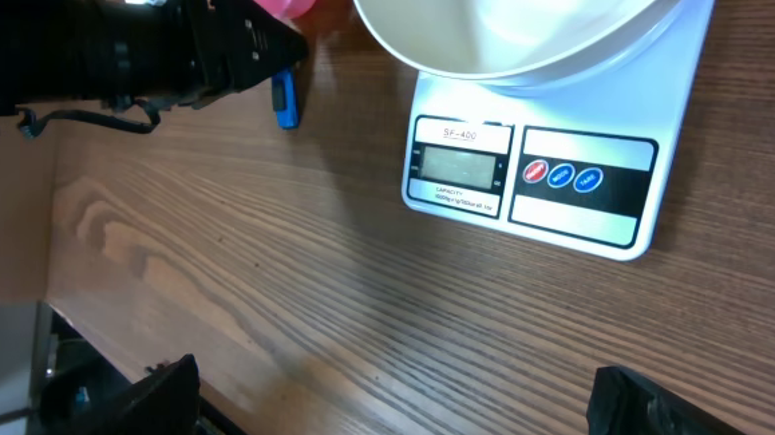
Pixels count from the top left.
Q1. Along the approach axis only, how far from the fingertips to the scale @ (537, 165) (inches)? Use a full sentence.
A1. Looking down the gripper's axis, the fingertips are behind the scale @ (537, 165) by 6.4 inches.

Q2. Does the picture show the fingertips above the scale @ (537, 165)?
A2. No.

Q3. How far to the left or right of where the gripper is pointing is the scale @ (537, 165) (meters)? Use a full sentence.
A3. The TCP must translate sideways to align with the scale @ (537, 165), by 0.074 meters to the right.

